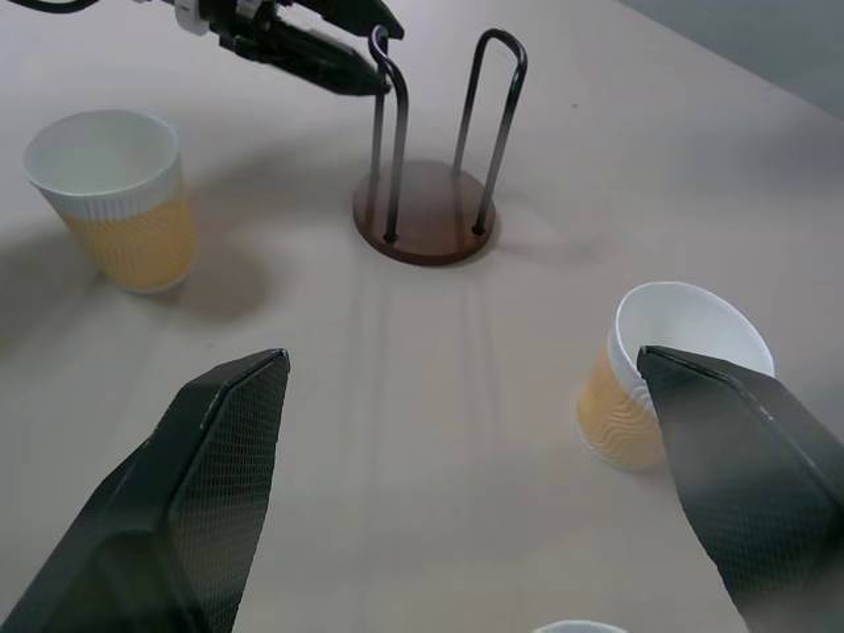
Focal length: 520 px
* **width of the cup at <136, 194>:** 6.9 centimeters
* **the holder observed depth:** 36.0 centimeters
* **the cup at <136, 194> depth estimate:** 25.6 centimeters
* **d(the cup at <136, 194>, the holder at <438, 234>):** 18.6 centimeters
